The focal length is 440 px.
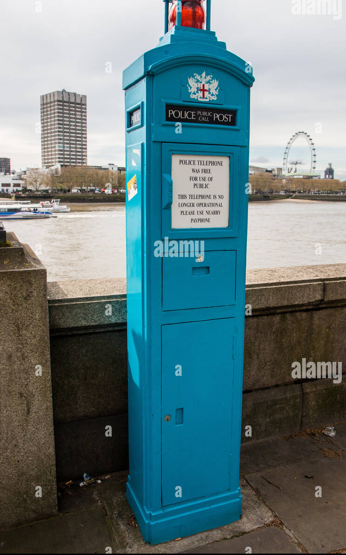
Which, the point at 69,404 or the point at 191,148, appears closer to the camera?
the point at 191,148

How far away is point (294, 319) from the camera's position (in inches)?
155

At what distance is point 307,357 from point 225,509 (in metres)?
1.67

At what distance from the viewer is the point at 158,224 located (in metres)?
2.46

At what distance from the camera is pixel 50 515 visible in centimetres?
296

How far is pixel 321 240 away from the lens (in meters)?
59.3

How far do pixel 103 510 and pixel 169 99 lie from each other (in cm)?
267

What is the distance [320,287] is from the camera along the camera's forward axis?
3882 mm

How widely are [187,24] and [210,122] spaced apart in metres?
0.60

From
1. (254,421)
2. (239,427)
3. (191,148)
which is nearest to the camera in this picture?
(191,148)

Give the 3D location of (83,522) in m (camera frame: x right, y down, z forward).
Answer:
(-0.58, 1.60, 2.90)

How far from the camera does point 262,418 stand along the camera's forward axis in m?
3.84

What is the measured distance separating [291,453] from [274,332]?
3.34ft

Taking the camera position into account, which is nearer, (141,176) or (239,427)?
(141,176)

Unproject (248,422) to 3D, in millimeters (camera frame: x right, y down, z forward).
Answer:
(654, 1253, 3794)

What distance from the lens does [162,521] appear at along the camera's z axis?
2.73 metres

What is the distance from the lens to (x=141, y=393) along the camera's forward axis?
9.05 feet

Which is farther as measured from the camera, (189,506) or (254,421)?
(254,421)

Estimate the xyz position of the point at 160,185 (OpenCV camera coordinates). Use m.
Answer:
(-0.07, -0.51, 2.43)

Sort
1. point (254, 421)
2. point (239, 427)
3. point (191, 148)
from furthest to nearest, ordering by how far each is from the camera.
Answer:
point (254, 421), point (239, 427), point (191, 148)

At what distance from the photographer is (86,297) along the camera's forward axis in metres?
3.14

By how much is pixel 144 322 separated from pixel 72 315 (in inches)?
29.1

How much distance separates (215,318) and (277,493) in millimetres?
1494
